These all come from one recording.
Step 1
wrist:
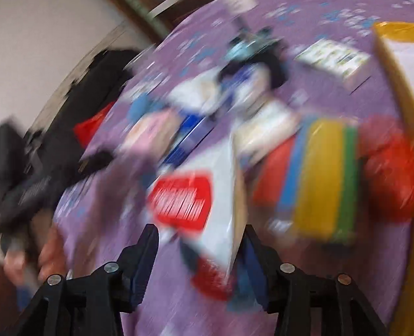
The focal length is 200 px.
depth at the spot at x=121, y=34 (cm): 144.6
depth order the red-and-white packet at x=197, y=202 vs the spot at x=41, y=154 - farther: spot at x=41, y=154
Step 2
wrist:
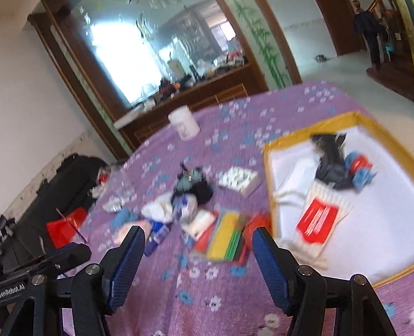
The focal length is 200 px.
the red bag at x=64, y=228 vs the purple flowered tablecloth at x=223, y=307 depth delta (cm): 71.6
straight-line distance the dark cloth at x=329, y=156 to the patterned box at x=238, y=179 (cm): 17.5
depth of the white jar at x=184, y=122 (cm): 71.6
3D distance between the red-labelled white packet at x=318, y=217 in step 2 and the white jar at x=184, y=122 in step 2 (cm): 59.3
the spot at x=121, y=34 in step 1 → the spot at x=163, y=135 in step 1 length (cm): 188.3
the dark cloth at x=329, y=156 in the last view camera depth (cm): 27.9
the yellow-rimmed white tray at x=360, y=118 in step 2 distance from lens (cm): 30.7
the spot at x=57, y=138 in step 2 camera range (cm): 149.3
